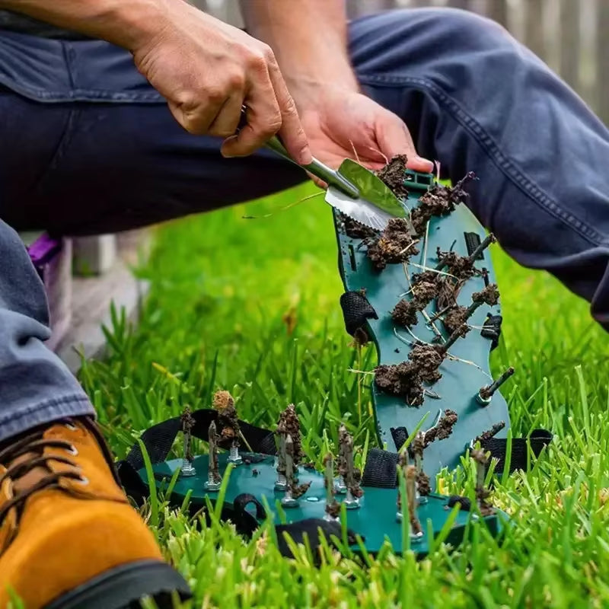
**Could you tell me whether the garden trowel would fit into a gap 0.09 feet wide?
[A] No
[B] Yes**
[A] No

